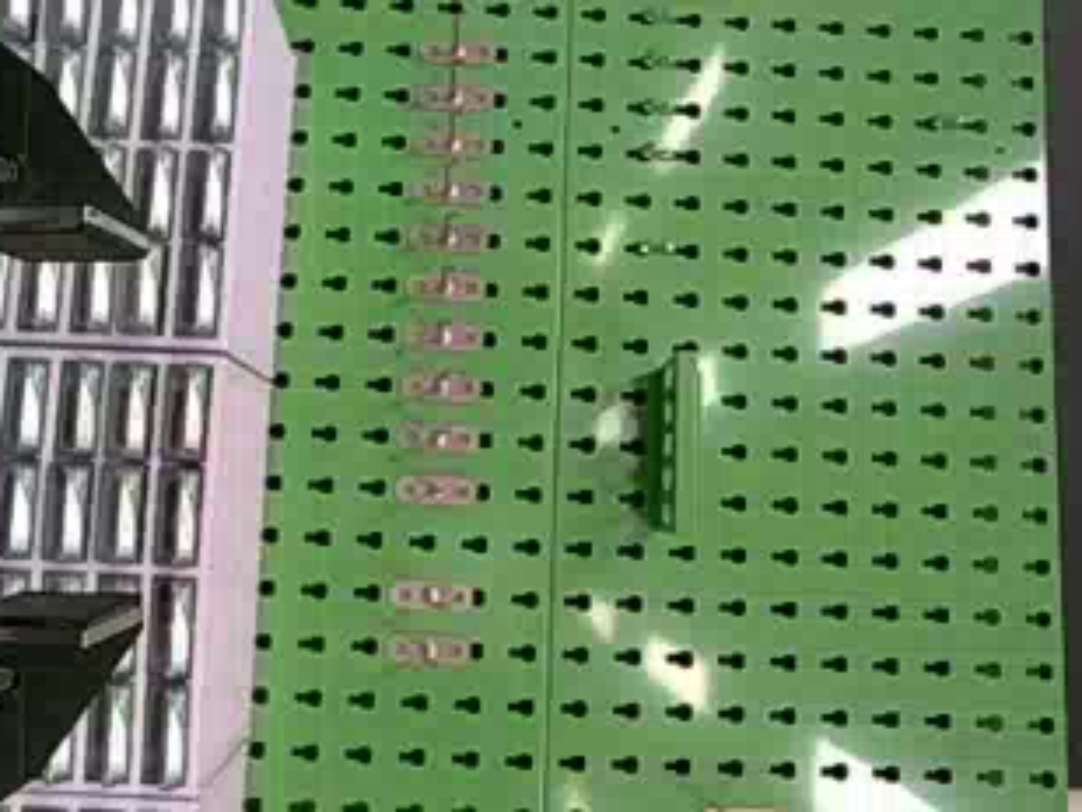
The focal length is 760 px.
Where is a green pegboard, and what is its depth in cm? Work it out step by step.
Location: (758, 544)
Endpoints: (278, 420), (1052, 420)
Size in pixels = 1052 - 278 = 774 px
Actual size: about 77.0 cm
Distance from the camera = focal length * actual size / size in pixels = 760 * 77.0 / 774 = 75.6 cm
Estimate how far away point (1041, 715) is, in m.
0.717
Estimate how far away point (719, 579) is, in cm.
72.8
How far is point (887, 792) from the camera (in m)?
0.710
